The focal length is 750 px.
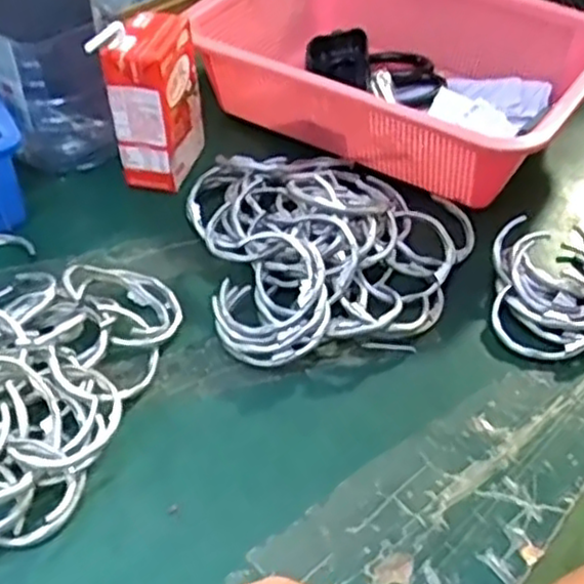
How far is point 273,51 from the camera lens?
67.9 cm

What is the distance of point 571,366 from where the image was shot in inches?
17.25

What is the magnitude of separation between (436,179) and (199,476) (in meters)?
0.27

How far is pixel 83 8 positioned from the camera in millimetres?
529

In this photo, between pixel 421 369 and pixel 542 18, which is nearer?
pixel 421 369

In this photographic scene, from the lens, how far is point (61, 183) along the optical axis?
556 millimetres

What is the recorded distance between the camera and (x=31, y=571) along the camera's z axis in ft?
1.16

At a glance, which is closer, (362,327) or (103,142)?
(362,327)

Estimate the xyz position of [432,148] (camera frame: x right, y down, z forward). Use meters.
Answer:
(0.098, -0.100, 0.514)

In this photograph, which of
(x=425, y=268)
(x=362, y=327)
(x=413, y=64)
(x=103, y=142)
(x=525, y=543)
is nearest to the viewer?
(x=525, y=543)

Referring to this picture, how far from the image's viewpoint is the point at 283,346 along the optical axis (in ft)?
1.39

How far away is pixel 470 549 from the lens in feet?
1.19

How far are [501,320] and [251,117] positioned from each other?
268 millimetres

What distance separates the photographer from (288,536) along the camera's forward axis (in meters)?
0.37

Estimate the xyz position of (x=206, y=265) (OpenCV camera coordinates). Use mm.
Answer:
(-57, -17, 498)

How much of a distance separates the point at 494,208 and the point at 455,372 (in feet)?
0.55

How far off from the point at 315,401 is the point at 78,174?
0.27 meters

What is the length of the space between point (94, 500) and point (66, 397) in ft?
0.19

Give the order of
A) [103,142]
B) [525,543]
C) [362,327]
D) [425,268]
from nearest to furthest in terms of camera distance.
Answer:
[525,543] → [362,327] → [425,268] → [103,142]

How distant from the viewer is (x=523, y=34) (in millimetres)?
604

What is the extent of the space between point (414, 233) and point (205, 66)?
0.22 meters

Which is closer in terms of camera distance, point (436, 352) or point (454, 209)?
point (436, 352)

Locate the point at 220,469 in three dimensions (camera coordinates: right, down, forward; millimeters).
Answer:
(-37, 92, 390)
